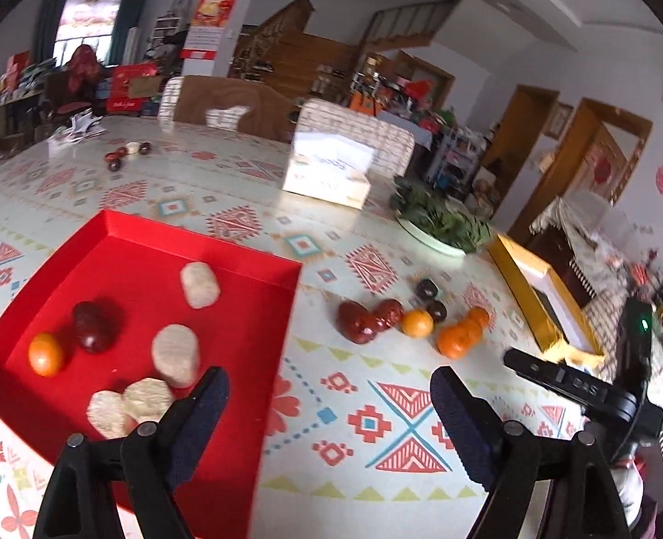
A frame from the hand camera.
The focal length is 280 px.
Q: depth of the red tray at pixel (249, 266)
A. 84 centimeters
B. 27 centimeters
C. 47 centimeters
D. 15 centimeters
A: B. 27 centimeters
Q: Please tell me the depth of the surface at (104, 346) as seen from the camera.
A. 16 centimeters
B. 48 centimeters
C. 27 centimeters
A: A. 16 centimeters
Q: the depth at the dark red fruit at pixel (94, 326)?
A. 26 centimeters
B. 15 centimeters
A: B. 15 centimeters
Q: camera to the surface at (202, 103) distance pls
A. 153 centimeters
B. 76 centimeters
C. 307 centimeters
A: B. 76 centimeters
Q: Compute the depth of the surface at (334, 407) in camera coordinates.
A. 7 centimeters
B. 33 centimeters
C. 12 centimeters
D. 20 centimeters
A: D. 20 centimeters
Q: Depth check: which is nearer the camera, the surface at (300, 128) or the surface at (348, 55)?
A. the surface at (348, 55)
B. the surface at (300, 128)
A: B. the surface at (300, 128)
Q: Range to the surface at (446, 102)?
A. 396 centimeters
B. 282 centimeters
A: A. 396 centimeters
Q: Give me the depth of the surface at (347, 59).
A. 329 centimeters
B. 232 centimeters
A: A. 329 centimeters
